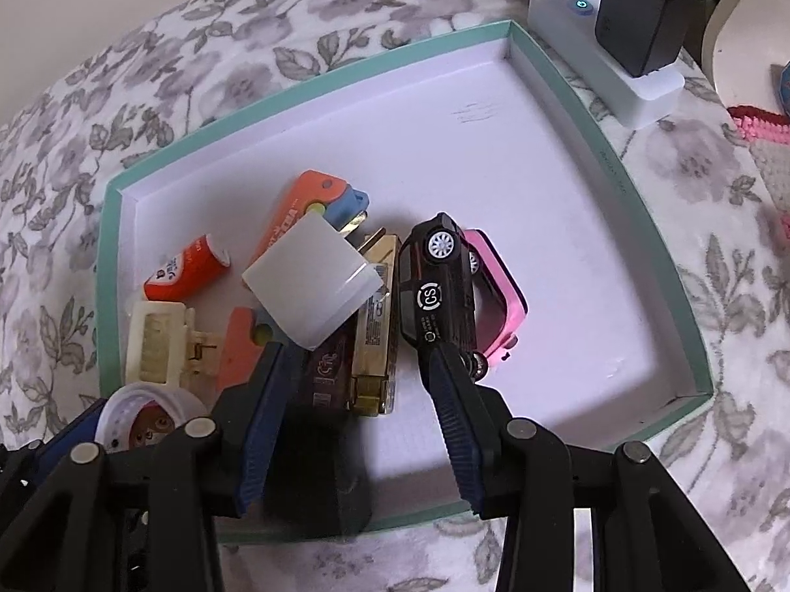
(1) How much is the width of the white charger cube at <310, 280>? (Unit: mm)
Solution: 41 mm.
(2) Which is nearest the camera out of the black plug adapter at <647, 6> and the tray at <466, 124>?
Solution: The black plug adapter.
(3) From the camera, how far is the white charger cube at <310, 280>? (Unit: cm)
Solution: 15.2 cm.
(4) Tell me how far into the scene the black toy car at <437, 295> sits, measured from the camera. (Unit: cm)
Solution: 14.9 cm.
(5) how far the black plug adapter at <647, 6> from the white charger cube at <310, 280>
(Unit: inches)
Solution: 8.1 in.
